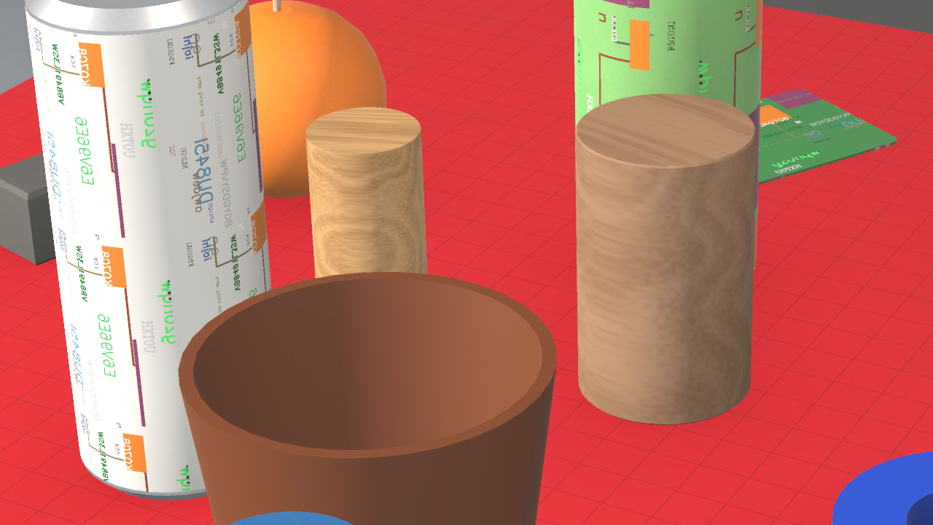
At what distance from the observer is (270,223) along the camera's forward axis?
0.76 meters

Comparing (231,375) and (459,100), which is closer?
(231,375)

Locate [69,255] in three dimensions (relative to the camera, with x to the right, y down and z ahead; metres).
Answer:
(-0.097, -0.002, 0.592)

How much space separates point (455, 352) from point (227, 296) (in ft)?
0.28

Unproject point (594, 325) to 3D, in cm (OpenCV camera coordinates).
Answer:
(3.4, 1.7, 64.1)

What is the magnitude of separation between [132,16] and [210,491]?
12.4 centimetres

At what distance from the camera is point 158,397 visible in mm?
600

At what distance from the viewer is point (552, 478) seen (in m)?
0.62

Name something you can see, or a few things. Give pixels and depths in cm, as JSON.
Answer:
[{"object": "cylinder", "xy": [665, 257], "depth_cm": 62.0}]

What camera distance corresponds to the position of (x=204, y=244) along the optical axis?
585mm

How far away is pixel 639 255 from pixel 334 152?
3.32 inches

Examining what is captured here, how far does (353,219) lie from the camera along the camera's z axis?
60.6 cm

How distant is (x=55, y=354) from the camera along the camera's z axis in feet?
2.26

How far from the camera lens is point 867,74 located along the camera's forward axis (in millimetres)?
852

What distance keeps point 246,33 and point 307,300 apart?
0.272 ft

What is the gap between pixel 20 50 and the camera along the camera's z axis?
288.7cm

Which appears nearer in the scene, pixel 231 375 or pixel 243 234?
pixel 231 375

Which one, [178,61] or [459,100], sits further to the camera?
[459,100]
